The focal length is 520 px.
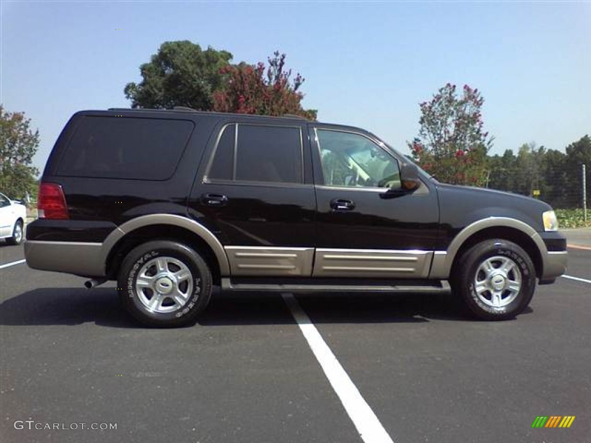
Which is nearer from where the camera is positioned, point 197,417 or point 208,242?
point 197,417

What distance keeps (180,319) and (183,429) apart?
2064mm

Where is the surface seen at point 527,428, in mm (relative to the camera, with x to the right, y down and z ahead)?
(1392, 1244, 3135)

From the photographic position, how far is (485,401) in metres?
3.50

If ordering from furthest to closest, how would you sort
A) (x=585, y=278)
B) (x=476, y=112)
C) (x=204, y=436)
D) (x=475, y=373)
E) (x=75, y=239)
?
(x=476, y=112) > (x=585, y=278) > (x=75, y=239) > (x=475, y=373) > (x=204, y=436)

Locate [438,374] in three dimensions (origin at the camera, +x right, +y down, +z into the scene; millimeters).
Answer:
(1087, 1166, 3980)

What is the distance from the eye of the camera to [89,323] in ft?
17.5

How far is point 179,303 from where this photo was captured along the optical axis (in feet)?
16.7

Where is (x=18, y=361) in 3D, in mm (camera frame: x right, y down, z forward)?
(-2224, 1123, 4195)

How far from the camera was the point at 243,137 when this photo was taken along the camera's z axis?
17.3ft

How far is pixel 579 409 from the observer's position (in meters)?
3.39

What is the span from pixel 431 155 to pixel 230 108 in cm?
803

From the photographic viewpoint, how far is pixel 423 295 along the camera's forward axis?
6.88 meters

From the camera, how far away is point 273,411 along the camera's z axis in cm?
333

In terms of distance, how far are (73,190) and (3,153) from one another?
21.0m

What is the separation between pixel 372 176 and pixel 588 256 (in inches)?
339

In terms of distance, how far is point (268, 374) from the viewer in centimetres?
396

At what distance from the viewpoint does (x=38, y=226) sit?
4.95m

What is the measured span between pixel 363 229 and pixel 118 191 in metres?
2.40

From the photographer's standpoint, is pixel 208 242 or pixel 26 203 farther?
pixel 26 203

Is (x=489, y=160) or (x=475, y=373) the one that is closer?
(x=475, y=373)

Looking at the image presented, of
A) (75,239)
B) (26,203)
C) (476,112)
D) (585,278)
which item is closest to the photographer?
(75,239)

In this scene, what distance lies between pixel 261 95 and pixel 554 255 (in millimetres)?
15886
